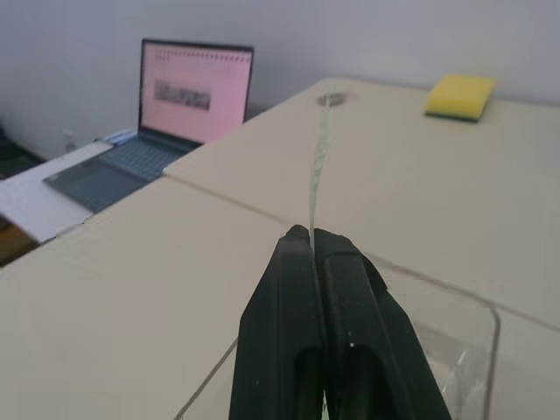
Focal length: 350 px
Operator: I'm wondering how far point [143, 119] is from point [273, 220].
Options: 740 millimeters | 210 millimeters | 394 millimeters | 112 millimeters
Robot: 740 millimeters
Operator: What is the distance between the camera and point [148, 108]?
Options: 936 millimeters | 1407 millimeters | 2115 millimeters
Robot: 936 millimeters
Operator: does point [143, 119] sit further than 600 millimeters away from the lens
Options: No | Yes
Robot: Yes
